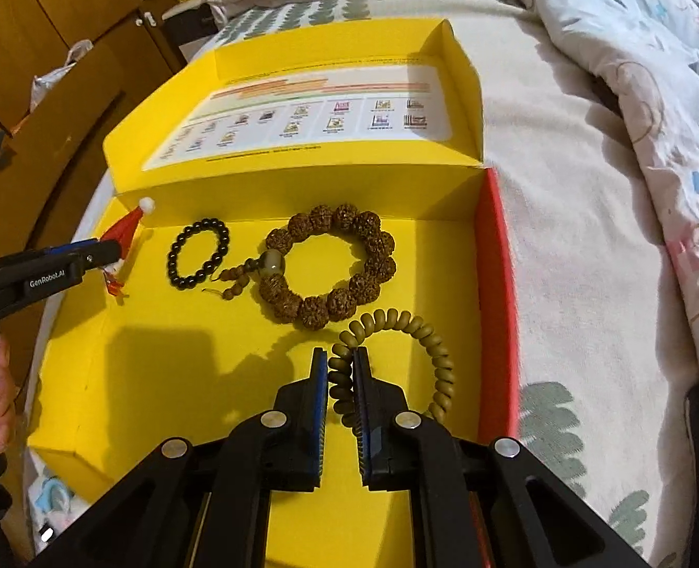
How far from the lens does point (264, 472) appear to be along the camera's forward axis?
6.5 centimetres

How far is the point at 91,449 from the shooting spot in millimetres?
187

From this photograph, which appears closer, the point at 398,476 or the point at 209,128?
the point at 398,476

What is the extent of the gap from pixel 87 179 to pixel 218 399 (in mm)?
1027

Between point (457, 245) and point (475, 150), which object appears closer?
point (475, 150)

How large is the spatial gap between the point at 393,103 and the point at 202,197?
0.589 feet

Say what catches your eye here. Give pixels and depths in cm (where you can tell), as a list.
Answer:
- black bead bracelet (198, 256)
- open yellow box (177, 371): 20.6 cm
- brown knobbly bead bracelet (334, 266)
- small red Santa hat clip (127, 227): 21.1 cm
- rumpled quilt (658, 99)
- olive disc-bead bracelet (428, 339)

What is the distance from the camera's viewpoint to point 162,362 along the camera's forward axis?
21.2 centimetres

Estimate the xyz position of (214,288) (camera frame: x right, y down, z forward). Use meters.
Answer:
(-0.103, 0.004, 0.233)

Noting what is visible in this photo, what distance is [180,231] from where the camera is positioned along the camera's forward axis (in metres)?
0.275

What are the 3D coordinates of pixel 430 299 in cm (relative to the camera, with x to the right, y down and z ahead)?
(5.1, 1.0, 20.1)

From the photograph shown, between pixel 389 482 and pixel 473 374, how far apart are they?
0.403ft

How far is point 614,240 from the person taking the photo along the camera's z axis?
0.193m

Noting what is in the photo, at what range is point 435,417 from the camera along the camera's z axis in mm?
127

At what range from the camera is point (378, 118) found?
0.746 ft

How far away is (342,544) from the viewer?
13.8 cm

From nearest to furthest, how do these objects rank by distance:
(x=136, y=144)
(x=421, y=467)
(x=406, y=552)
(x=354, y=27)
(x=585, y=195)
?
(x=421, y=467) → (x=406, y=552) → (x=585, y=195) → (x=136, y=144) → (x=354, y=27)

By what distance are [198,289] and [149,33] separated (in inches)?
60.81
